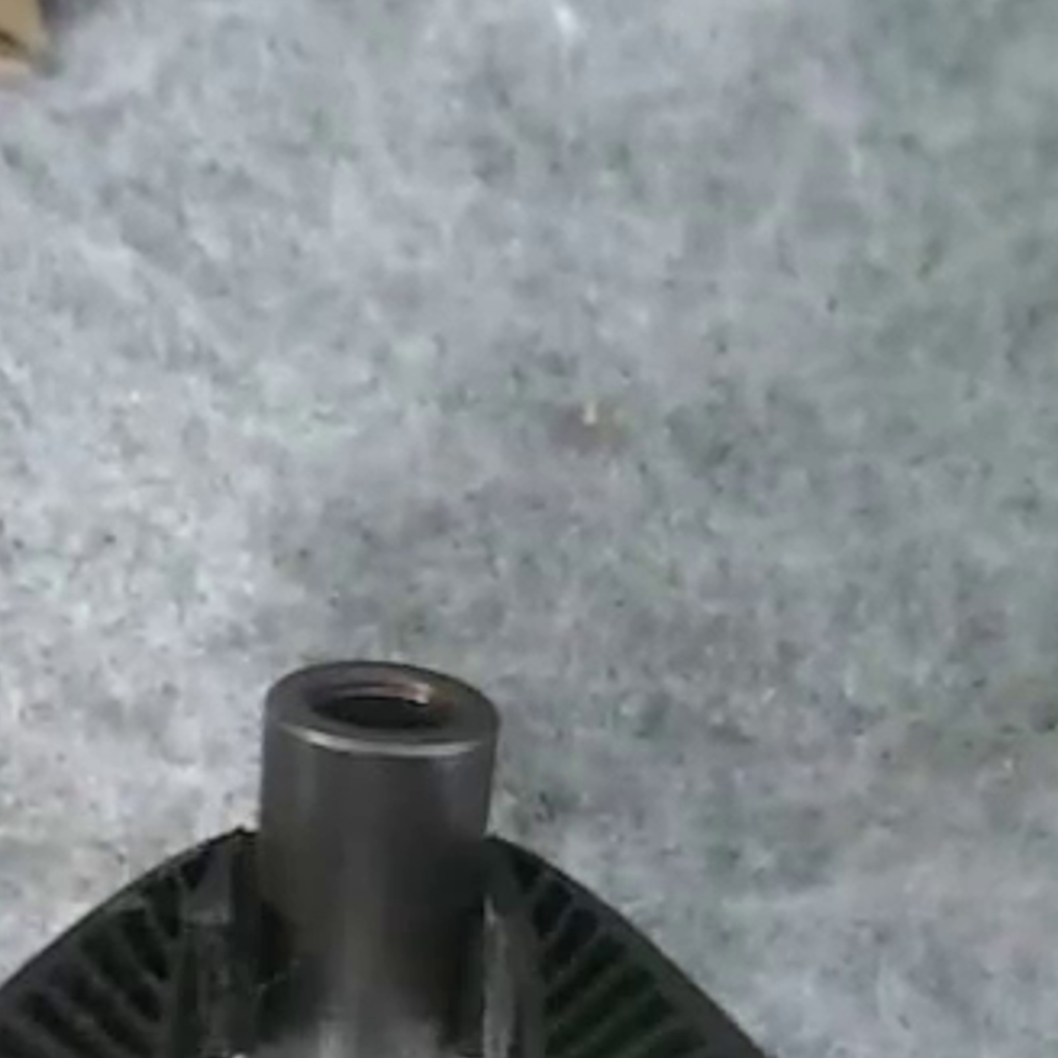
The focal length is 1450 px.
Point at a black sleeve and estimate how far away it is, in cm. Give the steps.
Position in the image: (379, 791)
Edge pixels: (263, 894), (482, 909)
Size in the image = √((482 − 263)² + (909 − 894)²) = 220 px
True size ≈ 1.7 cm
Distance from the camera = focal length × true size / size in the image = 1450 × 1.7 / 220 = 11.2 cm
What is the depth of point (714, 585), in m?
0.13
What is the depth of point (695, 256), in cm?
12.2
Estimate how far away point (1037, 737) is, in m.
0.13
